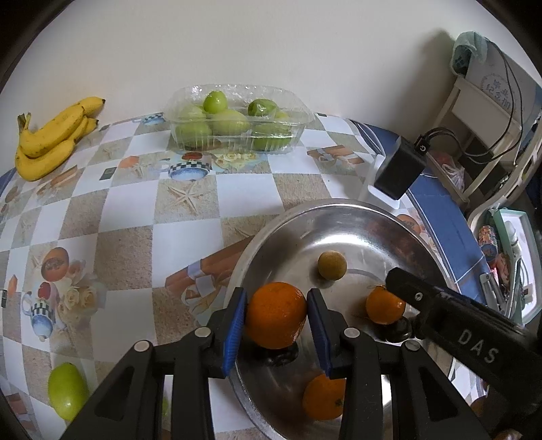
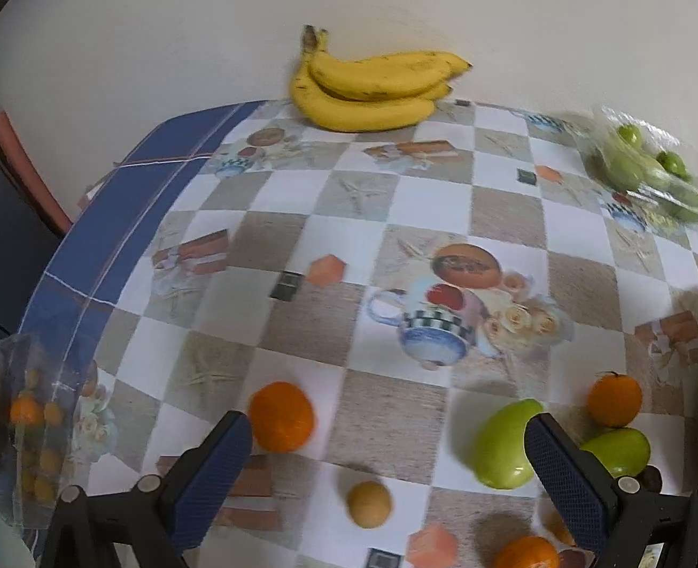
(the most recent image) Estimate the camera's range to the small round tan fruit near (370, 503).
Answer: 140 millimetres
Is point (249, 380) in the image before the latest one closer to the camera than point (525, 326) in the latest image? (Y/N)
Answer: Y
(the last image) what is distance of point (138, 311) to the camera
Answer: 261 millimetres
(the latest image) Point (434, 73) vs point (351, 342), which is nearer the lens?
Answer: point (351, 342)
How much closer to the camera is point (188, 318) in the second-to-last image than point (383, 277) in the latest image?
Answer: 95 millimetres
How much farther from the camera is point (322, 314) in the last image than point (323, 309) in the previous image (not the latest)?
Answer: 137 millimetres
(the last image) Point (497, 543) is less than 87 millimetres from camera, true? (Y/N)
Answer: N
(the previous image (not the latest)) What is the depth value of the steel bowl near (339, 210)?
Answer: 189 millimetres
